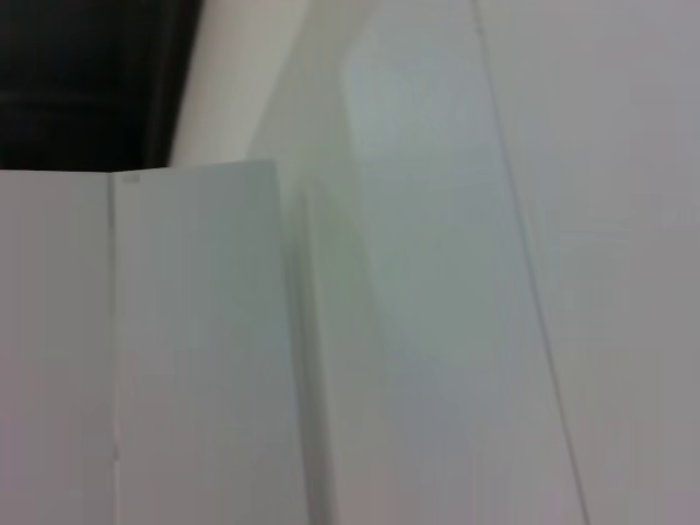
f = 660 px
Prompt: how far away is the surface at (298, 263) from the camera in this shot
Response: 128.4 centimeters

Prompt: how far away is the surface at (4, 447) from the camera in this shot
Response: 128.3 centimeters

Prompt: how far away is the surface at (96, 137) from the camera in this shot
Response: 411.5 centimeters

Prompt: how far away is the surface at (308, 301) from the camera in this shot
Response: 122.8 centimeters

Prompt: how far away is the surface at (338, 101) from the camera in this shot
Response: 104.6 centimeters

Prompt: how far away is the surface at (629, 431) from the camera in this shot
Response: 52.0 centimeters

